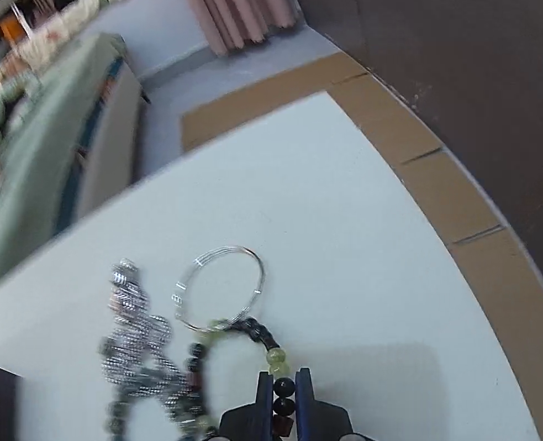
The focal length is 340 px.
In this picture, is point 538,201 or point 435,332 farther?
point 538,201

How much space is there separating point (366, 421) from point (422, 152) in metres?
0.781

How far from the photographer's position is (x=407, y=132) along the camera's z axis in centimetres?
82.7

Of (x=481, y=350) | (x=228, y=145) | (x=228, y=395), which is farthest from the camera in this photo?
(x=228, y=145)

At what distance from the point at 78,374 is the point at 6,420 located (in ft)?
0.295

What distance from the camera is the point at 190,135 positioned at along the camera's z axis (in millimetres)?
1169

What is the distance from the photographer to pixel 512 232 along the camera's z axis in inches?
22.42

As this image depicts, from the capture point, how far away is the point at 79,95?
82.9cm

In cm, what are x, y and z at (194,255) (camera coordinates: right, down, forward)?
(-4.4, 1.9, 19.3)

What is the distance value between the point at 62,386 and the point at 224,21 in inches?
59.57

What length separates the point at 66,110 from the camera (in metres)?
0.729

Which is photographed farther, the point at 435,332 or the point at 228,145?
the point at 228,145

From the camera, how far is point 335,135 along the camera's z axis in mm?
210

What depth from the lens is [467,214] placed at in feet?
2.071

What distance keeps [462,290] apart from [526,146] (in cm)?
50.7

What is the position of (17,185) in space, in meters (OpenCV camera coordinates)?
(-0.449, -0.090, 0.483)

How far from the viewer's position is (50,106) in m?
0.695
